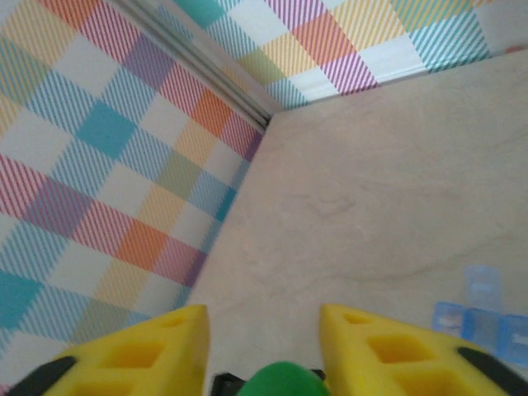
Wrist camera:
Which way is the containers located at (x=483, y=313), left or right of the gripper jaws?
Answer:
Right
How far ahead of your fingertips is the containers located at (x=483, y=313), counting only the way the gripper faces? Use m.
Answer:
0.155 m
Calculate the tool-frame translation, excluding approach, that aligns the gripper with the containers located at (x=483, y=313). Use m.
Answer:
0.206 m right, 0.157 m down
